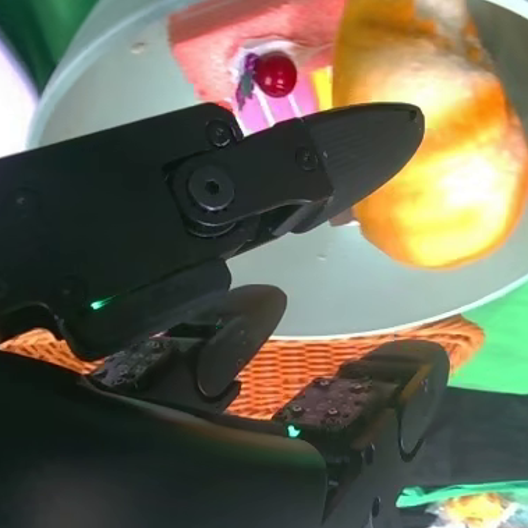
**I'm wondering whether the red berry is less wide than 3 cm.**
yes

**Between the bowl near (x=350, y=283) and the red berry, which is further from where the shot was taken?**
the bowl

